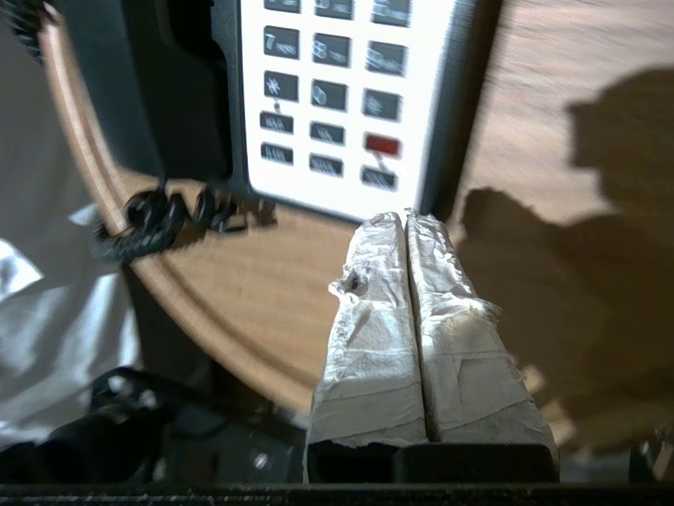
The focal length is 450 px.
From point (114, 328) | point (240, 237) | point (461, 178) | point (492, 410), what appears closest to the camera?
point (492, 410)

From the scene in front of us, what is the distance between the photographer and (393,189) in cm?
15.3

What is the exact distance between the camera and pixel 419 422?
7.3 cm

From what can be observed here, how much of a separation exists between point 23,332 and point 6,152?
234 mm

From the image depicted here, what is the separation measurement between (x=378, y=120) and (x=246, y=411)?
0.421 metres

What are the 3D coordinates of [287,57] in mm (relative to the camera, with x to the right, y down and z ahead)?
(-16, -65, 151)

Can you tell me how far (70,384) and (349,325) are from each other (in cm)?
70.7

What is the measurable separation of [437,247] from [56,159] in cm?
60.7

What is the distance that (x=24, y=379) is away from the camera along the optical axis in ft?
2.025

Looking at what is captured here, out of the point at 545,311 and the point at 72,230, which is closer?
the point at 545,311

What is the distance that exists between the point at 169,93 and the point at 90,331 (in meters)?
0.626

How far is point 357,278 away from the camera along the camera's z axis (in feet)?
0.329

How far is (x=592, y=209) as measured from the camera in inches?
6.01

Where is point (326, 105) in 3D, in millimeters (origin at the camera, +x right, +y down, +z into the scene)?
(-3, -49, 151)

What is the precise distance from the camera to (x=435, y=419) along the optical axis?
0.246ft

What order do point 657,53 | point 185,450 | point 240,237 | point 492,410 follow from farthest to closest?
1. point 185,450
2. point 240,237
3. point 657,53
4. point 492,410

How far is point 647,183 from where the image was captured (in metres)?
0.142

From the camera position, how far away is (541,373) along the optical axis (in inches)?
6.85

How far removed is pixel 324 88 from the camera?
149 mm

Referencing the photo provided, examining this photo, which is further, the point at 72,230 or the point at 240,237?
the point at 72,230

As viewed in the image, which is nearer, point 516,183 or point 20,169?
point 516,183

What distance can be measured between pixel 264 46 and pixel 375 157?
0.053 meters

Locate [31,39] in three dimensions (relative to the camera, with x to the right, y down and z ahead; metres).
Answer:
(-0.162, -0.114, 0.249)
